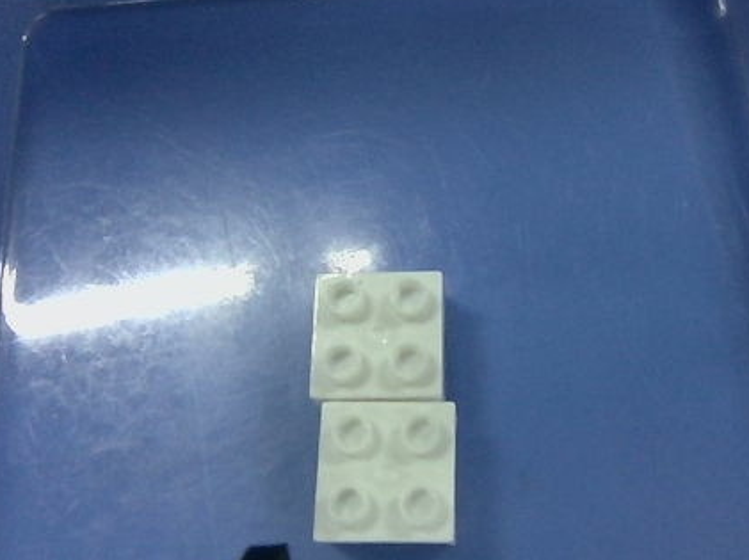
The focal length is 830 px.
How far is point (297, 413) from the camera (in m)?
0.21
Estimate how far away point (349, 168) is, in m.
0.24
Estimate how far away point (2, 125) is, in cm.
24.1
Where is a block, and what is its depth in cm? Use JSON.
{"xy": [385, 480], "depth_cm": 19.0}
